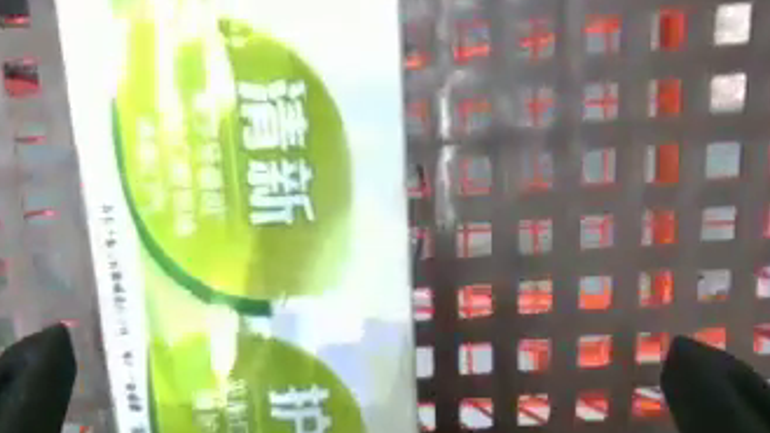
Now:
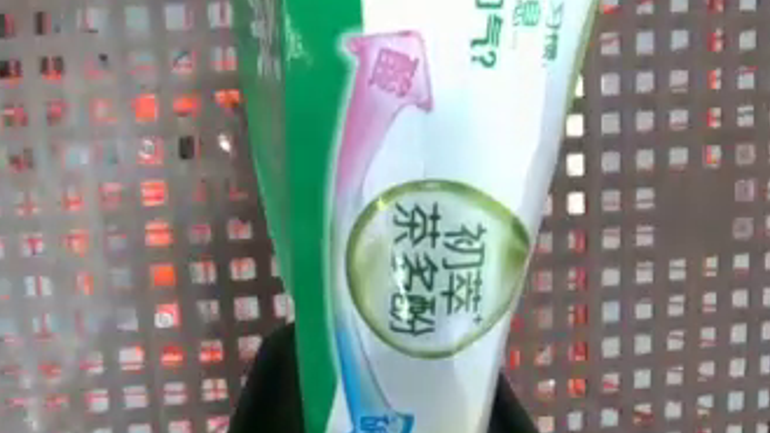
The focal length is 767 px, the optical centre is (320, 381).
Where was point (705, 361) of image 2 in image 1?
out of view
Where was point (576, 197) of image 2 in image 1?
out of view
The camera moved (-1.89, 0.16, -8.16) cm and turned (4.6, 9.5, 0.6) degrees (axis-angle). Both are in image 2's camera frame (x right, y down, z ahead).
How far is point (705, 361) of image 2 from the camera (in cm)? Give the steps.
Match in image 1: out of view, so can't triangulate
Depth ≈ 24.2 cm
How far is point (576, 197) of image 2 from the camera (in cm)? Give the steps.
Match in image 1: out of view, so can't triangulate
Depth ≈ 22.7 cm
